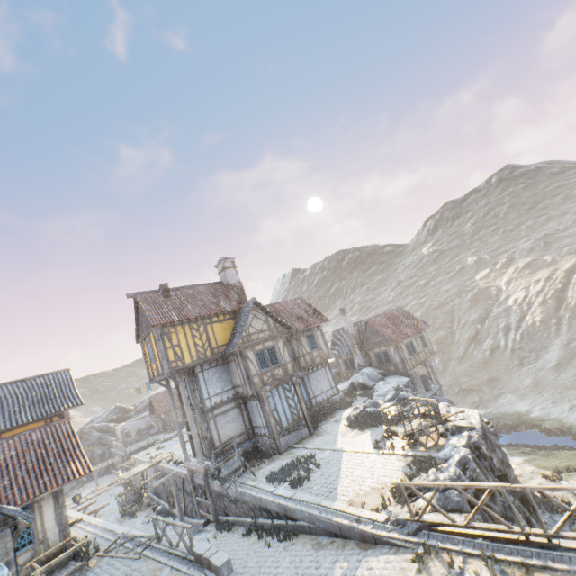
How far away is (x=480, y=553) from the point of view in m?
6.36

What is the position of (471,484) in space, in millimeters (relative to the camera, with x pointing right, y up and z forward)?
(4543, -4878, 7145)

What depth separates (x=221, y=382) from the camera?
19984 mm

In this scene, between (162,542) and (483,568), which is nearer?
(483,568)

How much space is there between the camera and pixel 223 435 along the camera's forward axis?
18781 mm

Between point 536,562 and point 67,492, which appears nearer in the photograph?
point 536,562

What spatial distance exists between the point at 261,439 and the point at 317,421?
470cm

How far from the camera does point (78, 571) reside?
39.4ft

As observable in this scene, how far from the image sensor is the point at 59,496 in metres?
14.2

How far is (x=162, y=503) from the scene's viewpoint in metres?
24.8

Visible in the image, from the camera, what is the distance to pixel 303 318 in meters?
24.7

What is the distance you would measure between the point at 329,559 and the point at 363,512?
1647 mm

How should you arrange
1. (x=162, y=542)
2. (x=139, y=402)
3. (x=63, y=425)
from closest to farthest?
1. (x=162, y=542)
2. (x=63, y=425)
3. (x=139, y=402)

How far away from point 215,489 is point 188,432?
3.77 m

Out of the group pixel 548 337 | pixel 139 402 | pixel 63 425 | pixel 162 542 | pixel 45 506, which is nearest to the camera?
pixel 162 542

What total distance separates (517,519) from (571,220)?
87707 millimetres

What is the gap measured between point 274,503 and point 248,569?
2224 mm

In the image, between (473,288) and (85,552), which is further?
(473,288)

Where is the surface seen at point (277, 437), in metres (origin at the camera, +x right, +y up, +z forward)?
(-0.65, -9.37, 18.02)

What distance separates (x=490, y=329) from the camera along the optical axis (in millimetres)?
47938

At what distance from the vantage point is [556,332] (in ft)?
130

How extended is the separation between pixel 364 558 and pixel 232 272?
19943 millimetres

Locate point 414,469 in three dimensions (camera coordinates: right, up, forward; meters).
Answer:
(4.91, -7.04, 11.18)
